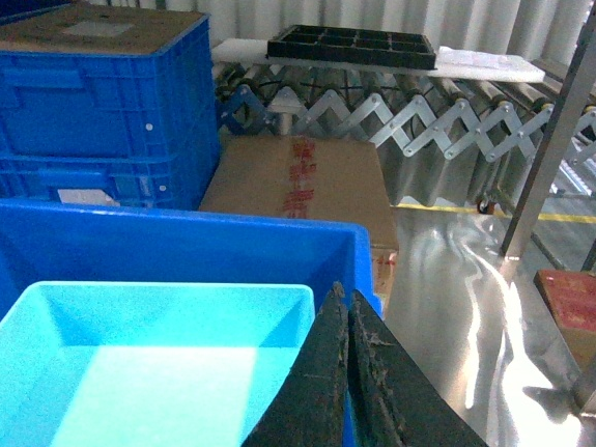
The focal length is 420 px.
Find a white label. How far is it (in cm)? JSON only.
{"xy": [95, 29], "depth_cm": 73.7}
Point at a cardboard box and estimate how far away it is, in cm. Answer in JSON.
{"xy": [299, 177], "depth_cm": 90.8}
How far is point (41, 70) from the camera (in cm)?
57.4
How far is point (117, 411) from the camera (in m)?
0.452
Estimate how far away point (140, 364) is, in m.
0.499
